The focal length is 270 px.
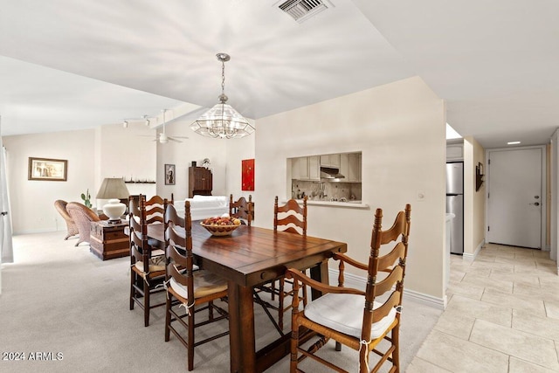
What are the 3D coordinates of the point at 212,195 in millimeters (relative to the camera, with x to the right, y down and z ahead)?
(-2461, 322, 9797)

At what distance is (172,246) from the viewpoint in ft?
6.04

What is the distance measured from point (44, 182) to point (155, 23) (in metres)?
7.34

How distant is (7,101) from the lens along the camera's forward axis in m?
3.62

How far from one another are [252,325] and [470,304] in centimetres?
249

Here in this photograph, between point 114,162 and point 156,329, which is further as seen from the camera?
point 114,162

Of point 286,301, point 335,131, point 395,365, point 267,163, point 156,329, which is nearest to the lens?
point 395,365

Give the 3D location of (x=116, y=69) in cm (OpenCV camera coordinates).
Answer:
(-161, -116, 263)

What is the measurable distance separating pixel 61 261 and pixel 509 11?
589cm

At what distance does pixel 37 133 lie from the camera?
6.49 m

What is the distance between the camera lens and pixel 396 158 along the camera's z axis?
117 inches

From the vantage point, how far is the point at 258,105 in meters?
3.85

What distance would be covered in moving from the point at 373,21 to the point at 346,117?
194 centimetres

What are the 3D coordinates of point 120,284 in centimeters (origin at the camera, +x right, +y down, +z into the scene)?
(-198, 122, 332)

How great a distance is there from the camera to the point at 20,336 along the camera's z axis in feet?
7.11

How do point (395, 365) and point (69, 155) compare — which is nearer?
point (395, 365)

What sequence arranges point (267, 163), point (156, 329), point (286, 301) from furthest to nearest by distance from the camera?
1. point (267, 163)
2. point (286, 301)
3. point (156, 329)

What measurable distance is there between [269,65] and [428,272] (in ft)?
8.73

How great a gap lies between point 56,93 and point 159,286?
2.94 metres

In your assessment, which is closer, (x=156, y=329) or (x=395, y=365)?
(x=395, y=365)

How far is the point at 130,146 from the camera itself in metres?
7.70

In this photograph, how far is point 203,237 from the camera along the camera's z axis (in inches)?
97.3

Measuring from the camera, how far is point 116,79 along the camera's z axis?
9.46ft
